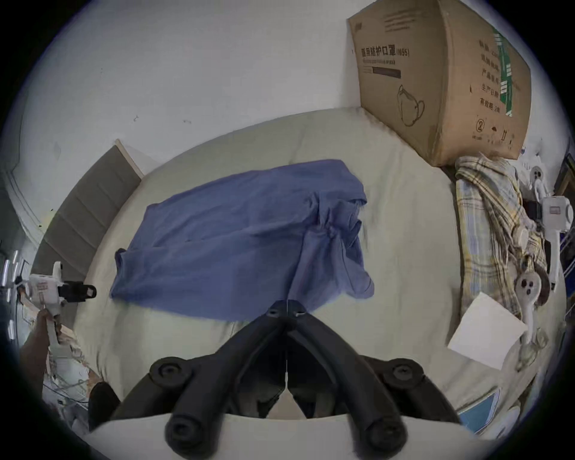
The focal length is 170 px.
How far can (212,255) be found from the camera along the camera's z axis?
283mm

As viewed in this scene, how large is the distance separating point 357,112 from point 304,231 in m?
0.68

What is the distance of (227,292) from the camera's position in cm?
23.7

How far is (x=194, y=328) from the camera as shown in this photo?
21.2 centimetres

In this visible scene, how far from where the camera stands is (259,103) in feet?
2.22

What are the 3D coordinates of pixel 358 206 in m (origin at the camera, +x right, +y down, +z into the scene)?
(0.121, -0.040, 0.272)

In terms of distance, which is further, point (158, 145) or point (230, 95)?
point (158, 145)

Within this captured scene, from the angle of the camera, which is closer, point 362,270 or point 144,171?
point 362,270

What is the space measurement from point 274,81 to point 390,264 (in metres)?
0.86

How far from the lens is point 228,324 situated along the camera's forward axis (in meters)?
0.21

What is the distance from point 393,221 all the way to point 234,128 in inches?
34.90

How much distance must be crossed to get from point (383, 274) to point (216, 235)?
11.49 inches

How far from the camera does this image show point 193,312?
0.23m

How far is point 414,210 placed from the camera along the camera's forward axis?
0.24 m

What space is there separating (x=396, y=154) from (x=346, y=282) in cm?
36.7

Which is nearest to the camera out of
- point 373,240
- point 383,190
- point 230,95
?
point 373,240

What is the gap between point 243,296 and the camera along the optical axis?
0.743 ft

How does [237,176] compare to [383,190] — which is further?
[237,176]

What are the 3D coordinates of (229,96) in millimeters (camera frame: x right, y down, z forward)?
(-286, -660, 636)

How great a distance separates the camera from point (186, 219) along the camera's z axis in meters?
0.37

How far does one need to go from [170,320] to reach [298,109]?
3.078 feet

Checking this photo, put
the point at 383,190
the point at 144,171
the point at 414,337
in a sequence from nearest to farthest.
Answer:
the point at 414,337
the point at 383,190
the point at 144,171

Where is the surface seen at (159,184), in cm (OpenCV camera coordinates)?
(-60.6, -21.8, 63.8)
